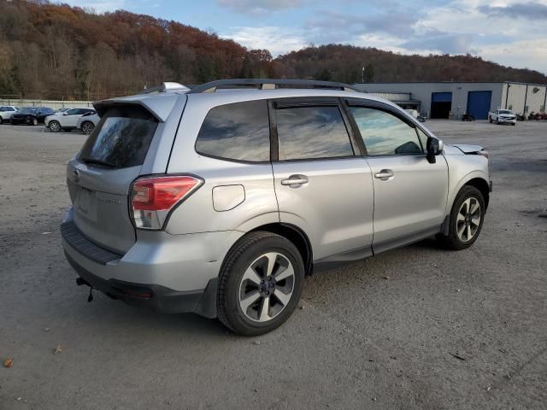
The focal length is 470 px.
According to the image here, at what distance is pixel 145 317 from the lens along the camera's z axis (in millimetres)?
3932

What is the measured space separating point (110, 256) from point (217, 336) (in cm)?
101

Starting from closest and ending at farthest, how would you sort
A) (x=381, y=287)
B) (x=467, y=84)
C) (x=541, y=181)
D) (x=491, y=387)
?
(x=491, y=387)
(x=381, y=287)
(x=541, y=181)
(x=467, y=84)

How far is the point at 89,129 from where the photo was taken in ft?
93.0

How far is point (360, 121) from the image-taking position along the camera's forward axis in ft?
14.1

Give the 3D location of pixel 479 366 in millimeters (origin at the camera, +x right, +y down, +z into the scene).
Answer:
(1372, 1075, 3152)

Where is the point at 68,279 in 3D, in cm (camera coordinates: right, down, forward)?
(-203, 74, 468)

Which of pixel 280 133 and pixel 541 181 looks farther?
pixel 541 181

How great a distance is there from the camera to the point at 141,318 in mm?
3920

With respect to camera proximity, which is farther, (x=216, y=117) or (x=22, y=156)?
(x=22, y=156)

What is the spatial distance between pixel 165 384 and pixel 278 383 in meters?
0.71

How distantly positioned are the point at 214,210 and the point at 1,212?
5.71 m

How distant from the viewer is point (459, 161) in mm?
5188

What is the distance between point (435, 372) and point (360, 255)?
134cm

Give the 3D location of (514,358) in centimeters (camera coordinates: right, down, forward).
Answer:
(165, 105, 323)

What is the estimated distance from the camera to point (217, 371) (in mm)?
3139

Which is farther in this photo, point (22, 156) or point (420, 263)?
point (22, 156)

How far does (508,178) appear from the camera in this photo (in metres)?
11.5

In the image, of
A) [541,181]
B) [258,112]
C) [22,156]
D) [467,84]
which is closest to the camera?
[258,112]

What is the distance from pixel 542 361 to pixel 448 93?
78567 millimetres

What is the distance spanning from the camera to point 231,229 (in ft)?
10.6

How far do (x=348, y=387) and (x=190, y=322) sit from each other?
1.46 meters

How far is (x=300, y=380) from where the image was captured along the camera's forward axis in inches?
119
